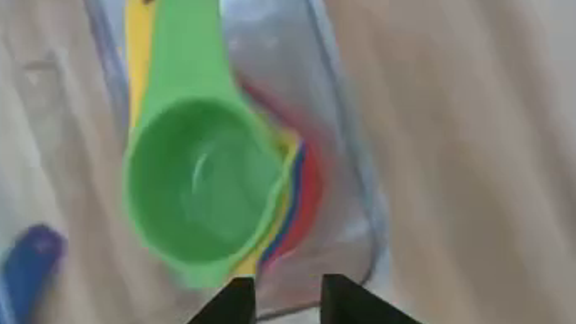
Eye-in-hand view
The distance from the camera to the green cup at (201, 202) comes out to 27.0 centimeters.
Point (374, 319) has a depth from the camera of 8.3 centimeters.
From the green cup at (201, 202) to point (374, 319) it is 19.6 centimeters.
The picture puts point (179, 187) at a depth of 26.1 centimeters.
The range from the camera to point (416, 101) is 26.8 centimeters.
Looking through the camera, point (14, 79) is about 34.3 centimeters away.
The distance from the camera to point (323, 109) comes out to 28.1 centimeters.
